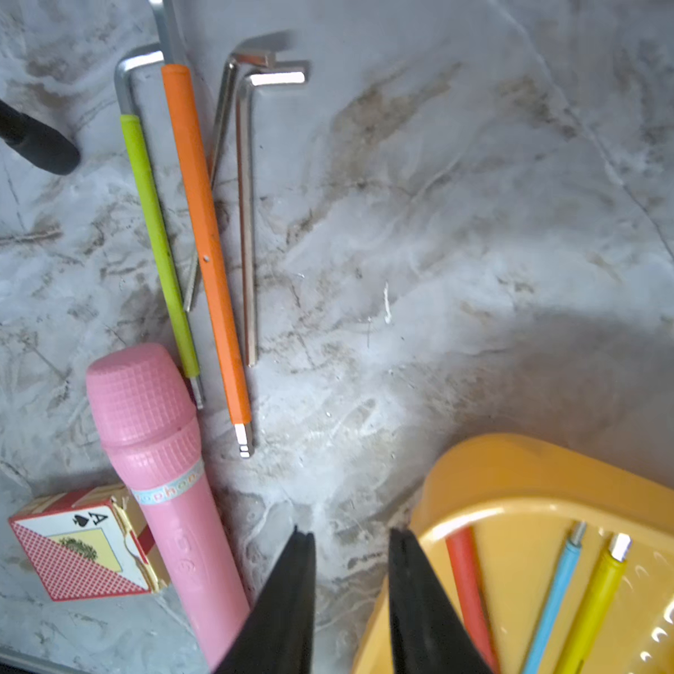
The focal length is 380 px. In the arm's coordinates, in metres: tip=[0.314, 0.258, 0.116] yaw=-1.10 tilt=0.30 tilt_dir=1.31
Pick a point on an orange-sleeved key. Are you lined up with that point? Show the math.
Orange-sleeved key: pixel (176, 73)
Spot straight below the gripper: (402, 388)
Gap right in the image ~ -0.096 m
Gap up in the image ~ 0.129 m
Image right, in the arm's axes = (cos(yaw), sin(yaw)) = (cos(-1.10), sin(-1.10)) = (0.454, -0.891)
Image up, in the arm's axes = (-sin(yaw), cos(yaw)) = (0.891, 0.454)
Move = gap right * image right + gap up * image up = -0.096 * (0.454, -0.891) + 0.129 * (0.891, 0.454) = (0.071, 0.144) m
New position = tip + move = (0.314, 0.258) + (0.071, 0.144) = (0.385, 0.402) m
Length of the move = sqrt(0.071**2 + 0.144**2) = 0.161 m
Lined up (within 0.02 m)? 0.161 >= 0.02, so no
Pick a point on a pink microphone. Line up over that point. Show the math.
Pink microphone: pixel (138, 396)
Spot straight below the gripper: (402, 388)
Gap right in the image ~ -0.117 m
Gap up in the image ~ 0.001 m
Image right, in the arm's axes = (cos(yaw), sin(yaw)) = (cos(-1.10), sin(-1.10)) = (0.454, -0.891)
Image up, in the arm's axes = (-sin(yaw), cos(yaw)) = (0.891, 0.454)
Move = gap right * image right + gap up * image up = -0.117 * (0.454, -0.891) + 0.001 * (0.891, 0.454) = (-0.052, 0.105) m
New position = tip + move = (0.314, 0.258) + (-0.052, 0.105) = (0.262, 0.363) m
Length of the move = sqrt((-0.052)**2 + 0.105**2) = 0.117 m
Lined up already (within 0.02 m)? 0.117 >= 0.02, so no
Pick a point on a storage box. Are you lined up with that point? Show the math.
Storage box: pixel (82, 532)
Spot straight below the gripper: (402, 388)
Gap right in the image ~ -0.191 m
Gap up in the image ~ -0.099 m
Image right, in the arm's axes = (cos(yaw), sin(yaw)) = (cos(-1.10), sin(-1.10)) = (0.454, -0.891)
Image up, in the arm's axes = (-sin(yaw), cos(yaw)) = (0.891, 0.454)
Move = gap right * image right + gap up * image up = -0.191 * (0.454, -0.891) + (-0.099) * (0.891, 0.454) = (-0.175, 0.125) m
New position = tip + move = (0.314, 0.258) + (-0.175, 0.125) = (0.139, 0.383) m
Length of the move = sqrt((-0.175)**2 + 0.125**2) = 0.215 m
Lined up (within 0.02 m)? 0.215 >= 0.02, so no
